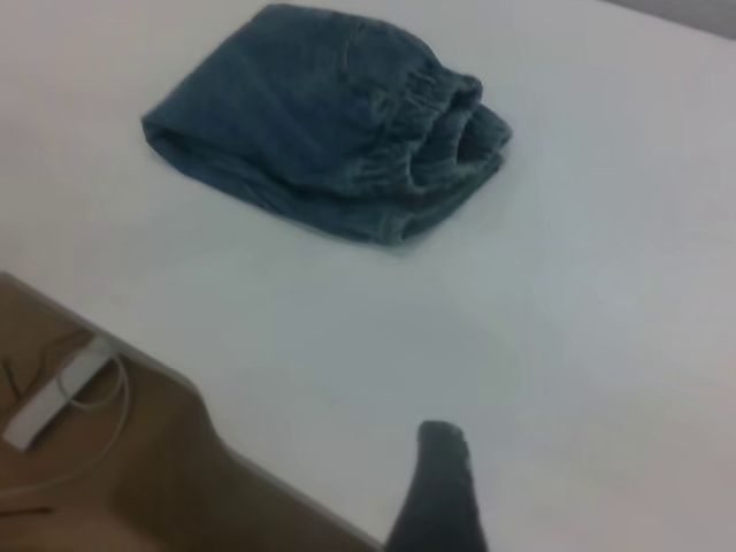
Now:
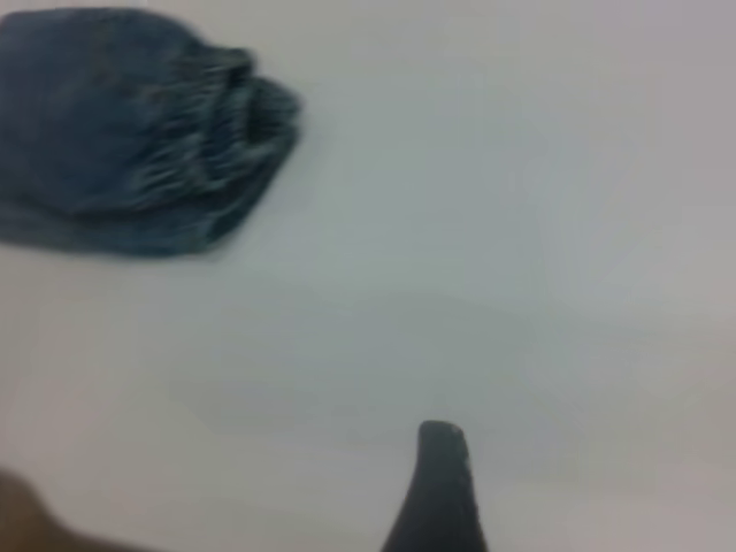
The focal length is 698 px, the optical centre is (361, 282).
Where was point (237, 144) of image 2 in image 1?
[448, 159]
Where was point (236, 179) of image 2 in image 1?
[437, 189]
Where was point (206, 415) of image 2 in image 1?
[361, 389]
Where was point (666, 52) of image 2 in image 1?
out of view
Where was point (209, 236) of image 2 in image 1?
[401, 233]
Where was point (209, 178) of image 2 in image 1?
[416, 183]
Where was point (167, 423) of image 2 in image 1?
[326, 386]
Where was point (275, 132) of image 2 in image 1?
[484, 157]
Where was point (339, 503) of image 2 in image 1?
hidden
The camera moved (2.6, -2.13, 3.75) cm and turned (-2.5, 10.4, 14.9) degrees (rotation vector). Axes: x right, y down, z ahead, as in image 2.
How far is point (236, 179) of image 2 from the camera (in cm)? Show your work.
Same point in image 1: (437, 189)
Lens distortion: small
Without the rotation = (437, 189) rotated by (2.5, -10.4, -14.9) degrees = (281, 158)
Disparity in x = 281 - 236 = 45 px
Pixels from centre = 281 - 361 = -80 px
Depth = (focal length * move right - pixels from centre * move ahead) / disparity = (698 * 2.6 - (-80) * 3.75) / 45 = (1814.8 - (-300)) / 45 = 2114.8 / 45 = 47.0 cm
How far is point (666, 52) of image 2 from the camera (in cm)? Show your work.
Same point in image 1: out of view, so can't triangulate
Estimated depth: about 59.5 cm
